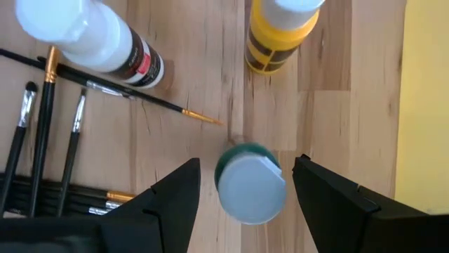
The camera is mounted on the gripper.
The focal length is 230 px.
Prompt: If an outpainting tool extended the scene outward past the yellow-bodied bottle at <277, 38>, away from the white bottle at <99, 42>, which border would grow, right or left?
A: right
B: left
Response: A: right

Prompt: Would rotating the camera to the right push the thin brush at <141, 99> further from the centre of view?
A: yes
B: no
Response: A: yes

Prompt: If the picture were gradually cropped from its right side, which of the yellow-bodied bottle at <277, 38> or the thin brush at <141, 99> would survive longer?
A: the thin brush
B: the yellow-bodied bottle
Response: A: the thin brush

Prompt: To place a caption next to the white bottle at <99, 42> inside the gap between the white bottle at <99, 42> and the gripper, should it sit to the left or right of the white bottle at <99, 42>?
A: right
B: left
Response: A: right

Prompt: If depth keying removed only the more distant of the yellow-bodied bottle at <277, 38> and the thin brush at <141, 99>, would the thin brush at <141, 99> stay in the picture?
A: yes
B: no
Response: B: no

